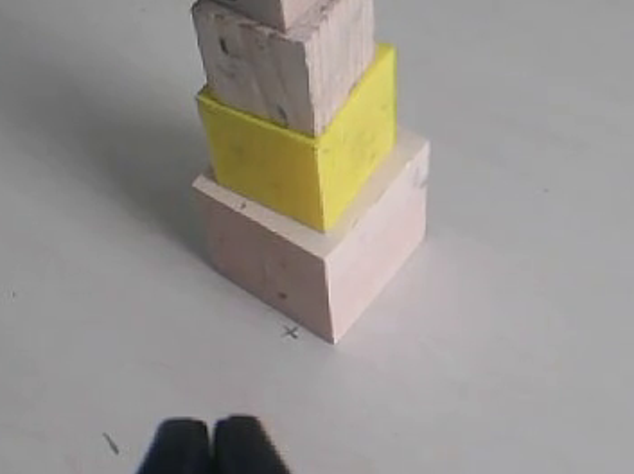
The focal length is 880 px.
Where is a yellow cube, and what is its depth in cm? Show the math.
Position in the image: (308, 178)
Endpoints: (215, 172), (396, 126)
Apparent span = √((396 - 215)² + (172 - 126)²) = 187 px
True span ≈ 8.4 cm
Depth = focal length × true span / apparent span = 880 × 8.4 / 187 = 39.5 cm
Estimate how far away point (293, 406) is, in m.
0.438
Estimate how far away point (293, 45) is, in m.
0.312
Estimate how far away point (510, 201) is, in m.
0.487
